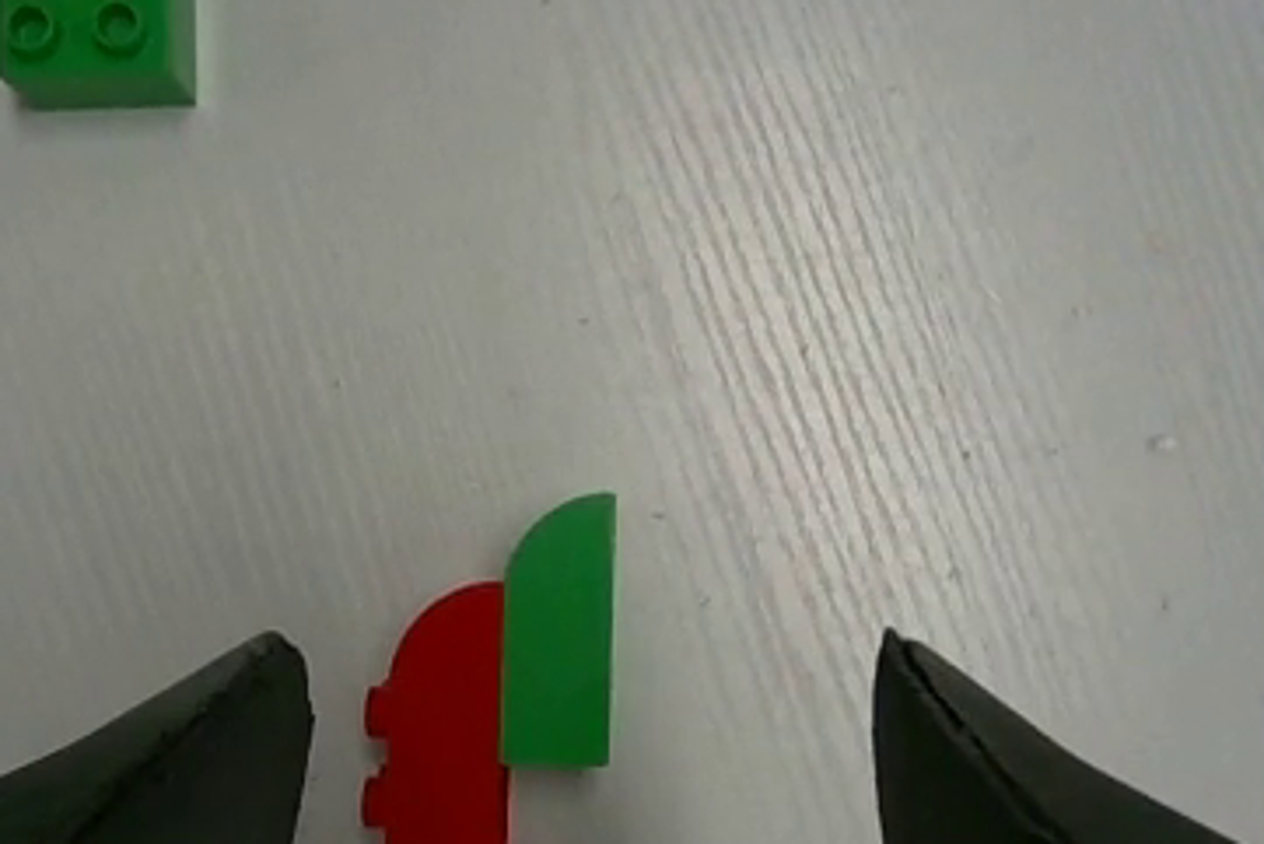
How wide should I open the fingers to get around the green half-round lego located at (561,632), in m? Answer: About 0.02 meters
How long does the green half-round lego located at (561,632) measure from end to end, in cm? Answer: About 5 centimeters
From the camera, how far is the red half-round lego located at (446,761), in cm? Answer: About 24 centimeters
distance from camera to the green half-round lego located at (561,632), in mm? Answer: About 238 millimeters
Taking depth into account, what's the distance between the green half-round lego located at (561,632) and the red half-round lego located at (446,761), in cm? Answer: About 3 centimeters
